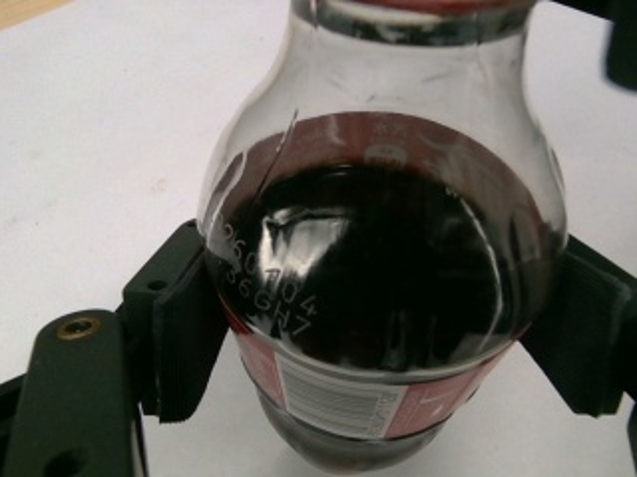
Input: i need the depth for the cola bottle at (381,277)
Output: That's 67 mm.
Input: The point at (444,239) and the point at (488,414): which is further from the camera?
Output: I think the point at (488,414).
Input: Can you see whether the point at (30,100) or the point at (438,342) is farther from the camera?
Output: I think the point at (30,100).
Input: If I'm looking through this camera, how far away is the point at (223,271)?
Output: About 78 mm.
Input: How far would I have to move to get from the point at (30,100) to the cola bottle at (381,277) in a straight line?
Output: Close to 320 mm.
